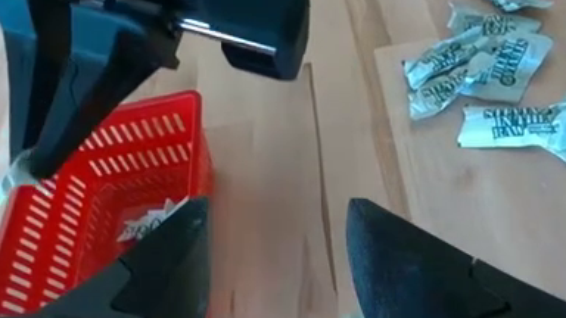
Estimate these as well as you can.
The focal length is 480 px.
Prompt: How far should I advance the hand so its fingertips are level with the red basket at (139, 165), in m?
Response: 0.196 metres.

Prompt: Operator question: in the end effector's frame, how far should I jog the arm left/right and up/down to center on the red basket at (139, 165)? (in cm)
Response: 7.6 centimetres to the left, 7.2 centimetres down.

